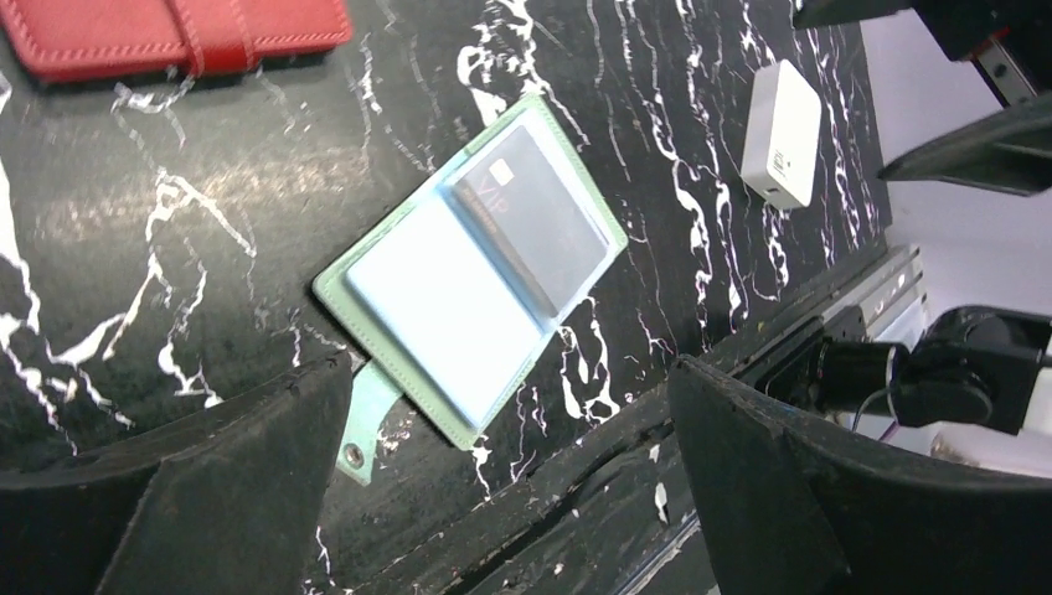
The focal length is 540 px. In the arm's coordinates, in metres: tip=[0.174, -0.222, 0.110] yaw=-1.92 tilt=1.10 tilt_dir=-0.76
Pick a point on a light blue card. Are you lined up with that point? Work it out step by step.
Light blue card: at (427, 316)
Where the gripper would land, going straight down: (374, 358)
Offset right in the picture: about 0.022 m
Offset up in the picture: about 0.018 m
Picture right, in the arm's axes = (cos(yaw), sin(yaw)) = (cos(-1.92), sin(-1.92)) = (-0.342, -0.940)
Picture up, in the arm's axes = (-sin(yaw), cos(yaw)) = (0.940, -0.342)
Move = offset right * picture right + offset up * picture up = 0.022 * (-0.342, -0.940) + 0.018 * (0.940, -0.342) = (0.009, -0.027) m
Target = tip + move = (0.174, -0.222) + (0.009, -0.027) = (0.183, -0.249) m
Length of the move = sqrt(0.009^2 + (-0.027)^2) = 0.028 m
Lined up (within 0.02 m)? 0.028 >= 0.02, so no
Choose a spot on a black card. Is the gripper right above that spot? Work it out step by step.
Black card: at (535, 216)
Where the gripper would land, going straight down: (374, 358)
Offset right in the picture: about 0.081 m
Offset up in the picture: about 0.070 m
Picture right, in the arm's axes = (cos(yaw), sin(yaw)) = (cos(-1.92), sin(-1.92)) = (-0.342, -0.940)
Picture up, in the arm's axes = (-sin(yaw), cos(yaw)) = (0.940, -0.342)
Move = offset right * picture right + offset up * picture up = 0.081 * (-0.342, -0.940) + 0.070 * (0.940, -0.342) = (0.038, -0.100) m
Target = tip + move = (0.174, -0.222) + (0.038, -0.100) = (0.212, -0.322) m
Length of the move = sqrt(0.038^2 + (-0.100)^2) = 0.107 m
Lined up (within 0.02 m)? 0.107 >= 0.02, so no
